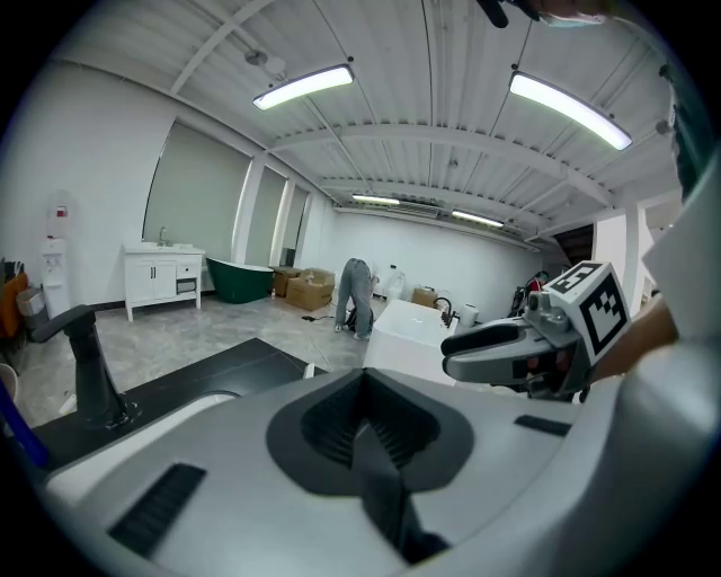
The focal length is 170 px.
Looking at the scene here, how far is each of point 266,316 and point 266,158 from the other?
9.441 ft

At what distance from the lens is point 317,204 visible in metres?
4.277

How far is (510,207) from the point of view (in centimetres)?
259.9

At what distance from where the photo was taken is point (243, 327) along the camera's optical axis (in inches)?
68.50

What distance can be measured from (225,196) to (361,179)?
2792 millimetres

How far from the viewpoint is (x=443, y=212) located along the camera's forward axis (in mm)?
4110

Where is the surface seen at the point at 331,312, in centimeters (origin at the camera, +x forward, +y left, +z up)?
(294.8, 51.8, -44.8)

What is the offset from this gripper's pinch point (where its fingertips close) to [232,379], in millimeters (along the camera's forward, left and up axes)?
(171, 278, -140)

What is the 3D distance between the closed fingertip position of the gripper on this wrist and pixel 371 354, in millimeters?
1289

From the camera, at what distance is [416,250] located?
15.370 feet

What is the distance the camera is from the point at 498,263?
3985mm

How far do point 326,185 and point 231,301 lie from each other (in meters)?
3.367

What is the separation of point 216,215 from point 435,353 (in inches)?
134.43

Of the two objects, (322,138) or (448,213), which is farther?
(448,213)

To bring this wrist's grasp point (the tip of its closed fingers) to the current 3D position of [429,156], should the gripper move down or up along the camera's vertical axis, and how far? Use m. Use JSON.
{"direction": "up", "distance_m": 2.096}

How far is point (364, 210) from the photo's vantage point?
480.3 centimetres

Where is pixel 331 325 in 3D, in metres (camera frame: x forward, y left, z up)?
(2.457, 0.434, -0.560)

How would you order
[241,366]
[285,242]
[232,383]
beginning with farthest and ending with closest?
[285,242]
[241,366]
[232,383]

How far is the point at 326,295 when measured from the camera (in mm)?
3178

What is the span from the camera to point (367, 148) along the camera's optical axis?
7.579 ft

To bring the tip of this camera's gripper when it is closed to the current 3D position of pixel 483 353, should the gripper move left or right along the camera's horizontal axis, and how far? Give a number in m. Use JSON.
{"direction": "right", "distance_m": 0.100}

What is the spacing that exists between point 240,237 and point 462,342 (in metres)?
3.395

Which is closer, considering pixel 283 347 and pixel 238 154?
pixel 283 347

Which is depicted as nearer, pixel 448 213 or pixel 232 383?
pixel 232 383

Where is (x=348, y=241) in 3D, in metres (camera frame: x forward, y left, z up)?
(5.268, 0.395, 1.454)

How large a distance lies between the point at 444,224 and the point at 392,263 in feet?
5.908

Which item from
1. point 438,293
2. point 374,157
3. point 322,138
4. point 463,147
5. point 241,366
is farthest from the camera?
point 438,293
